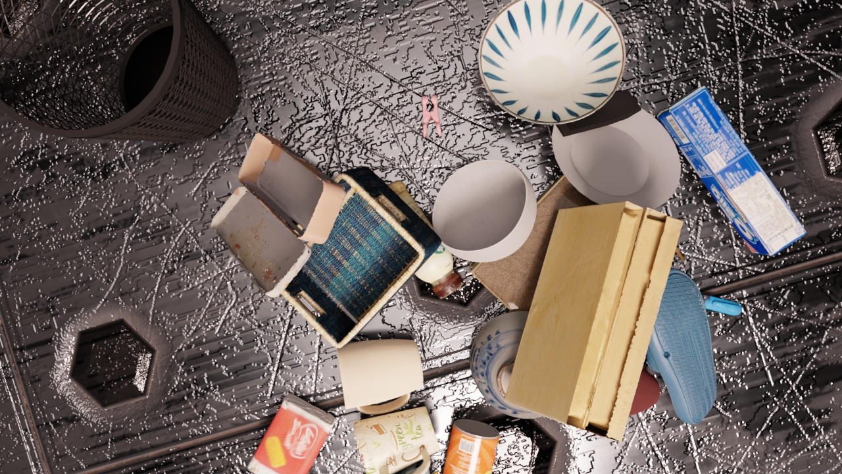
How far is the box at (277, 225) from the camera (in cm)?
74.1
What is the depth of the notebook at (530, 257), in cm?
79.6
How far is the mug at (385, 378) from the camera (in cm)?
79.6
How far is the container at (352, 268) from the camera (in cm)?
76.0
